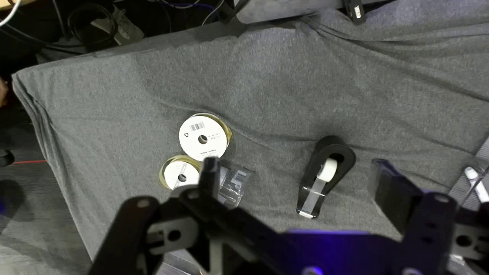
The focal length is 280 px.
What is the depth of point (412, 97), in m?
0.48
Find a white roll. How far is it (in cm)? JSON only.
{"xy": [326, 173], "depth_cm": 50.6}
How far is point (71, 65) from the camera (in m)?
0.58
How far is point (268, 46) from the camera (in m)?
0.49
